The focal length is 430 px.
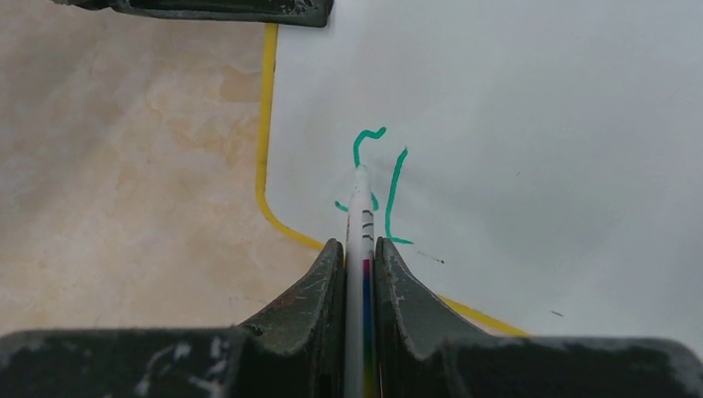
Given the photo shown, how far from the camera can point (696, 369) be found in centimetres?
3.1

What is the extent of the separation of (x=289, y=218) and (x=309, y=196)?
0.025 metres

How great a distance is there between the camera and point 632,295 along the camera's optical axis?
0.197m

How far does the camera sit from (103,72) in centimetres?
32.5

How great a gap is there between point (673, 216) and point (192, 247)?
265mm

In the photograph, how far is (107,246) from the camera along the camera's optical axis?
290 mm

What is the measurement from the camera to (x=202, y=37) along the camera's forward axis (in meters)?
0.328

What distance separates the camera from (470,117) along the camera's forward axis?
18.1 centimetres

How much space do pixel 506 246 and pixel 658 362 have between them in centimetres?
18.7

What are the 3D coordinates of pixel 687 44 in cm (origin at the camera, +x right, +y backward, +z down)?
(11.3, -13.6, -5.2)

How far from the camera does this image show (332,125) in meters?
0.211

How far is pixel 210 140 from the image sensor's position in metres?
0.305

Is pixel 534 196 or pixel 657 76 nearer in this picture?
pixel 657 76

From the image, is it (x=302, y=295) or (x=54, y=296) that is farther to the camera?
(x=54, y=296)

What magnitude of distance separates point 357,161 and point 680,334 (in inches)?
7.02

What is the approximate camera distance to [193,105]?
313 millimetres

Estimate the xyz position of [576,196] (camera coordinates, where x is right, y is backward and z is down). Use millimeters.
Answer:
(98, -181, -1)

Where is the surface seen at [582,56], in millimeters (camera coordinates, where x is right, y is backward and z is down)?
(84, -150, -52)

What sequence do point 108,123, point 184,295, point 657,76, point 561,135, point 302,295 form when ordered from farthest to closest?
point 108,123
point 184,295
point 561,135
point 657,76
point 302,295

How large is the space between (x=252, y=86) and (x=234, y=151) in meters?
0.051

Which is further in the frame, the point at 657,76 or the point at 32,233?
the point at 32,233

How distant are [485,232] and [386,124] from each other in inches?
2.87

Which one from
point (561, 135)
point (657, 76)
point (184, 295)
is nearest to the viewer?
point (657, 76)
